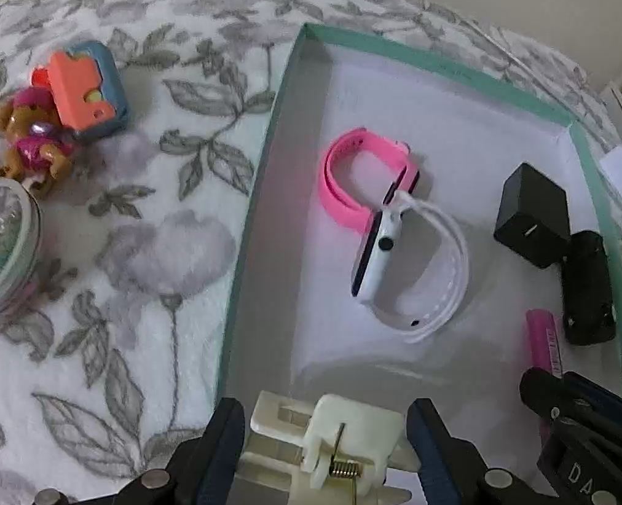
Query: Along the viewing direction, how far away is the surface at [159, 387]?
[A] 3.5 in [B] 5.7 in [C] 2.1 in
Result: B
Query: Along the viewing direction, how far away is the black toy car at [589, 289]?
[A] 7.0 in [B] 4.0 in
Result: A
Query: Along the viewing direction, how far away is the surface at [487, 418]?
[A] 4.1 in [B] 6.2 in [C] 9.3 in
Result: B
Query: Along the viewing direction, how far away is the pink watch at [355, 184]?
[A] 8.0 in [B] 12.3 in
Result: A
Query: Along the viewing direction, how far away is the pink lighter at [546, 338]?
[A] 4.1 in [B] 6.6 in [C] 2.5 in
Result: B
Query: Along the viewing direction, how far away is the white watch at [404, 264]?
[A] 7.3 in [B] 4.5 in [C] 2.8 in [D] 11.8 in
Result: A
